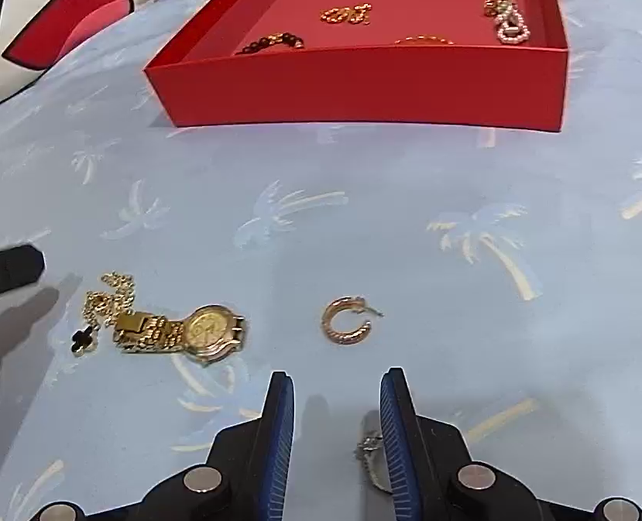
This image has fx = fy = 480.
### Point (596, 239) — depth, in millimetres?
170

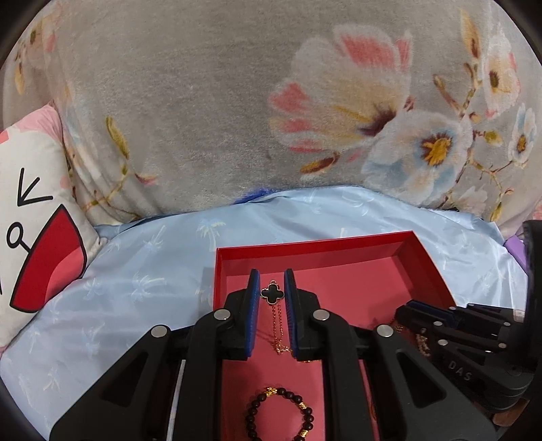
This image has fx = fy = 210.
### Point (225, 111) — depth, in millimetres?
221

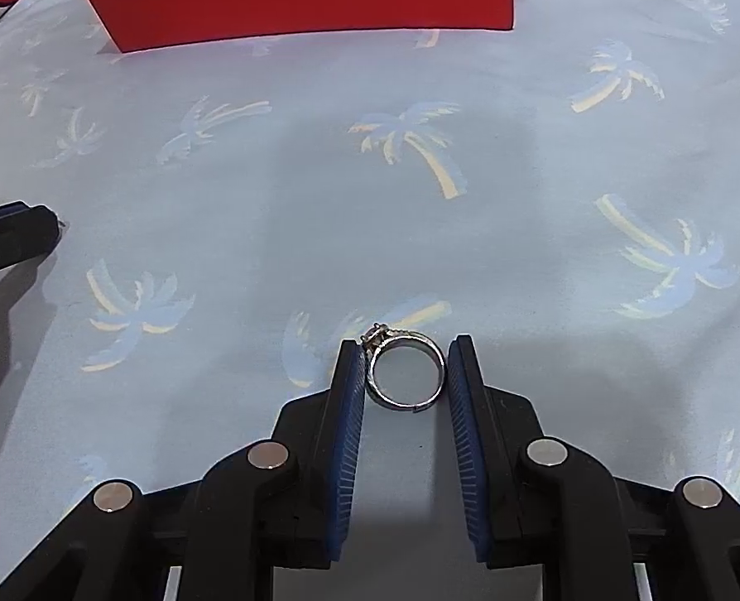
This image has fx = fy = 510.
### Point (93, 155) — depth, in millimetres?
212

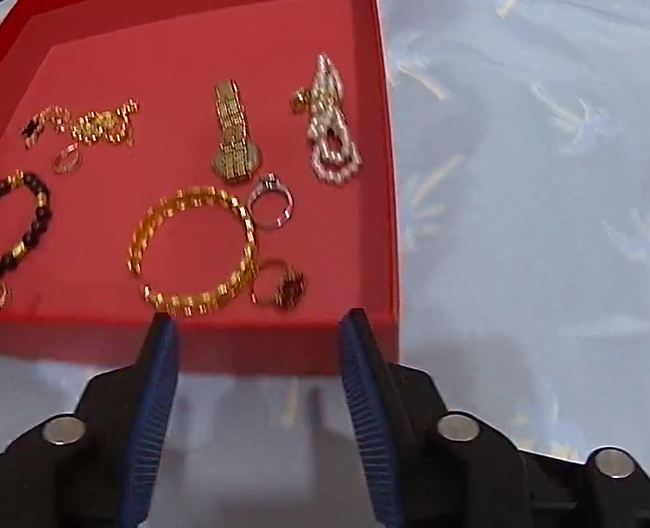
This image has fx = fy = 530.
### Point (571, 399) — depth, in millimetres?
168

